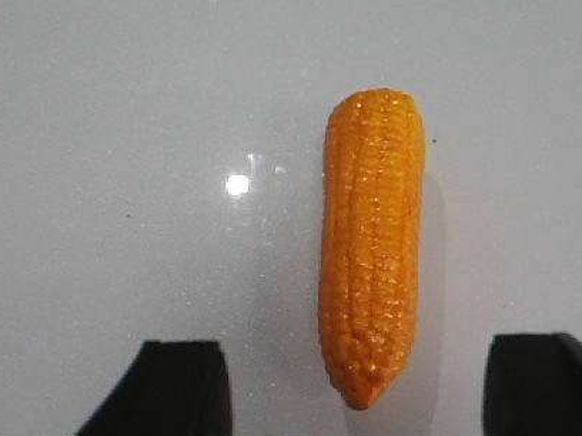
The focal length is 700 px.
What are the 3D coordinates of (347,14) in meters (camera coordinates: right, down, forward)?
(0.031, -0.110, 0.378)

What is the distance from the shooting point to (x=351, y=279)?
265mm

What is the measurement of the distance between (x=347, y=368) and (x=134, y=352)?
9.6cm

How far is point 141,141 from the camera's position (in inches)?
13.88

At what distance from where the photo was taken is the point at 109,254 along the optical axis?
32.5 cm

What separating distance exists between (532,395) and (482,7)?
31.7 cm

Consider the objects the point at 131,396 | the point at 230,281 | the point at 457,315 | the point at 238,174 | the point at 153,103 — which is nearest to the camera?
the point at 131,396

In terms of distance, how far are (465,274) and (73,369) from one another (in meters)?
0.17

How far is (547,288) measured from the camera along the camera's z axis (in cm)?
29.2

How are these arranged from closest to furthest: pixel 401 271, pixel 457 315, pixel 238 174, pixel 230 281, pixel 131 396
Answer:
1. pixel 131 396
2. pixel 401 271
3. pixel 457 315
4. pixel 230 281
5. pixel 238 174

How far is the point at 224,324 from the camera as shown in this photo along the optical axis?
0.993 feet

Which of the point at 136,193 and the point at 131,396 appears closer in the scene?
the point at 131,396

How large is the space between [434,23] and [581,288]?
161mm

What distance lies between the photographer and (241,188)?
1.094 feet

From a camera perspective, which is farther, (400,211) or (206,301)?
(206,301)

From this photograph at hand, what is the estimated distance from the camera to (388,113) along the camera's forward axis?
29.3cm

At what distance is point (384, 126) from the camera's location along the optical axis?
0.29m

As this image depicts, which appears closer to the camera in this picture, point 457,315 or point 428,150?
point 457,315

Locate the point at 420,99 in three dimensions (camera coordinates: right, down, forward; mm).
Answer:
(64, -60, 346)

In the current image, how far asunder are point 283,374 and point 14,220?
148 millimetres

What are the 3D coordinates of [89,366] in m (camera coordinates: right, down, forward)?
(-0.083, 0.062, 0.301)

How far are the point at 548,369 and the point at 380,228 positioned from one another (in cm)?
17.6

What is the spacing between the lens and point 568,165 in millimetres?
318
